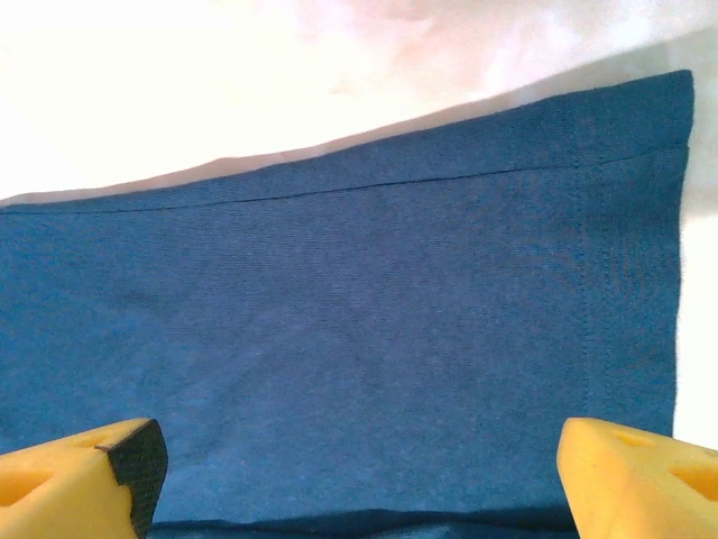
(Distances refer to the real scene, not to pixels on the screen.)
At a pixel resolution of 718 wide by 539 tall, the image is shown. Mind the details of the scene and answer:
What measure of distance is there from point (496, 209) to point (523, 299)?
3.0 centimetres

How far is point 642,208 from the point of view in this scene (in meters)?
0.123

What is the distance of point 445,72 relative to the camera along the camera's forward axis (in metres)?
0.129

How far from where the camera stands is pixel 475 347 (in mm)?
150

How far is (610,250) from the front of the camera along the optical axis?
12.8cm

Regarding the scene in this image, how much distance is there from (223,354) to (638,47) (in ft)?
0.565

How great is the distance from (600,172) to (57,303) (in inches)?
8.77

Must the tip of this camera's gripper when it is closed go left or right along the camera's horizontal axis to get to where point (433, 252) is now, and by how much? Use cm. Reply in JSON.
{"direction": "right", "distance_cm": 2.4}

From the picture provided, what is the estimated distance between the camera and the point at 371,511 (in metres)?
0.183

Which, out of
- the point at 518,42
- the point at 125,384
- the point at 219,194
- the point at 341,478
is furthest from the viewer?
the point at 125,384

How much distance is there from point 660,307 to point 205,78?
162 mm

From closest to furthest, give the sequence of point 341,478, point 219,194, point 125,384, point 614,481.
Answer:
point 614,481 → point 219,194 → point 341,478 → point 125,384

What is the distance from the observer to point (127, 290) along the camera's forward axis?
0.186m

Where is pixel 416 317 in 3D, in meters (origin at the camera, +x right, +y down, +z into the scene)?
(0.020, 0.015, 0.153)

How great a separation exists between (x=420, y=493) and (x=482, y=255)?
0.100 m

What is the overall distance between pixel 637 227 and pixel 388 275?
76mm

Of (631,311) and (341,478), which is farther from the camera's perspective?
(341,478)

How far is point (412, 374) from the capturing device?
0.160m

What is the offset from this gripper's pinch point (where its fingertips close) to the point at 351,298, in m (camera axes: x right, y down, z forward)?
(-0.003, -0.027, 0.065)

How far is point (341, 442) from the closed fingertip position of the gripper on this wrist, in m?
0.091

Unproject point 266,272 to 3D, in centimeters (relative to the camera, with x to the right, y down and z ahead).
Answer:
(-3.5, -0.1, 16.5)

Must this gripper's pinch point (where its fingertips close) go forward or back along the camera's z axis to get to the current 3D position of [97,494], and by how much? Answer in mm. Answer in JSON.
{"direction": "back", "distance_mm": 21}

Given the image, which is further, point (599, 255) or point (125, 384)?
point (125, 384)

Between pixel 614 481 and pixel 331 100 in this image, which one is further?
pixel 331 100

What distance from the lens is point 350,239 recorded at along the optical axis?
0.497ft

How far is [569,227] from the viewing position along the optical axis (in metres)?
0.130

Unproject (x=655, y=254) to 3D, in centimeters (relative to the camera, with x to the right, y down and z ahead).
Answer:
(8.5, -0.6, 12.5)
